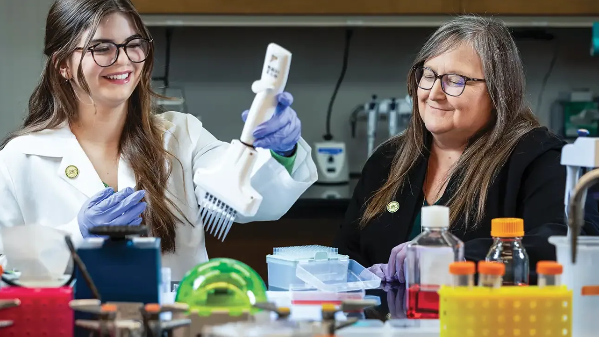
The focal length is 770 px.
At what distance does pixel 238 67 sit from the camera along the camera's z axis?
151 inches

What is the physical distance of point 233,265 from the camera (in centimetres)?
133

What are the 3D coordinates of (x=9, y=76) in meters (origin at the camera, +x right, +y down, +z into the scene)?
(-1.43, -0.46, 3.77)

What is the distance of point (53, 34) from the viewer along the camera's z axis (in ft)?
6.85

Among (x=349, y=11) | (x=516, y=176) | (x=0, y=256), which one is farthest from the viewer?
(x=349, y=11)

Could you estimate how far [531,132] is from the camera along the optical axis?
2196 mm

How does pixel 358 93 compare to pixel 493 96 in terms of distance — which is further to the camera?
pixel 358 93

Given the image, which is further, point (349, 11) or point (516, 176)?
point (349, 11)

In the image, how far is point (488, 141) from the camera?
2195 mm

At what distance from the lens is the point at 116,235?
4.27 ft

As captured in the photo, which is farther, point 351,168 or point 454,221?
point 351,168

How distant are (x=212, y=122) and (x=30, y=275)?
2516 millimetres

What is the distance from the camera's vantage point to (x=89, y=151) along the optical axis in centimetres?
215

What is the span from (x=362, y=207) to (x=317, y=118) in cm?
158

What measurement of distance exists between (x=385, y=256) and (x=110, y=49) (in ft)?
3.10

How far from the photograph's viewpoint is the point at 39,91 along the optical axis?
2.18 m

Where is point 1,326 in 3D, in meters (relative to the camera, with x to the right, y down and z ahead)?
(-0.46, 0.25, 1.18)

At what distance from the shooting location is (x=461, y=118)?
2183mm

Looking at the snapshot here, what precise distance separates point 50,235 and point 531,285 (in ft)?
2.90

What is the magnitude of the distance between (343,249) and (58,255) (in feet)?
3.55

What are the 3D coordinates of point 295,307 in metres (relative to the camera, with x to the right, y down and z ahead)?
(-0.01, 0.25, 1.38)

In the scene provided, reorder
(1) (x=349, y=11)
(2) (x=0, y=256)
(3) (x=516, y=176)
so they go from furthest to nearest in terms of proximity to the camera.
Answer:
(1) (x=349, y=11)
(3) (x=516, y=176)
(2) (x=0, y=256)

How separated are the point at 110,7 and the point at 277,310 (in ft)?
3.77
